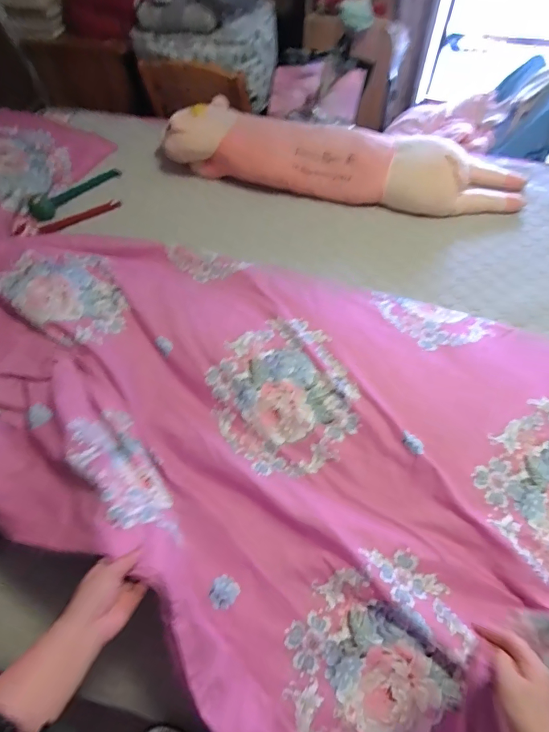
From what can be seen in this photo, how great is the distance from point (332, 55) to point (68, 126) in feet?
3.092

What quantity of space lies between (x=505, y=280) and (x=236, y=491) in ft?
2.974

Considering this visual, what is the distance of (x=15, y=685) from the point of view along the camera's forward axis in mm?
388

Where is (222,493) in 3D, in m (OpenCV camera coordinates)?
(-0.106, 0.261, 0.852)

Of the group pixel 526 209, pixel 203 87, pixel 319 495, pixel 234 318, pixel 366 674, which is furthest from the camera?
pixel 203 87

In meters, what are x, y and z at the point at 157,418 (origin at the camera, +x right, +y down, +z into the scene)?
(-0.256, 0.115, 0.910)

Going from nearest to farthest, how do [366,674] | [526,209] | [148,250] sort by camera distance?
[366,674], [148,250], [526,209]

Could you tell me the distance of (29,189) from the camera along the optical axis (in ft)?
4.224

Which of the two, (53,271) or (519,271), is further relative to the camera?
(519,271)

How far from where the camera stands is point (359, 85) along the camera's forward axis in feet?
4.955

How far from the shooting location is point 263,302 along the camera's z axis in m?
1.030

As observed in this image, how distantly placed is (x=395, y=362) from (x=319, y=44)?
1409mm

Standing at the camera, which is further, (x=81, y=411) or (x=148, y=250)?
(x=148, y=250)

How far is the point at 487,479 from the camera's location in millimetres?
806

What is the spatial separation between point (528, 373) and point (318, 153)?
85.5cm

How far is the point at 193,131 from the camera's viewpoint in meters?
1.323

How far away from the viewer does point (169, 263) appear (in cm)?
113.0

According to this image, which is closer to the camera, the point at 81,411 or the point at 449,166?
the point at 81,411

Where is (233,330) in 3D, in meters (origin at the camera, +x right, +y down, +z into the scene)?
(-0.098, -0.085, 0.988)

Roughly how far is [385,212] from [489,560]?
1016 millimetres

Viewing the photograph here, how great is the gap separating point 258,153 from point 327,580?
3.938ft

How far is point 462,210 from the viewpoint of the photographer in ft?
4.156

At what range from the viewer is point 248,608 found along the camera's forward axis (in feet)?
2.496
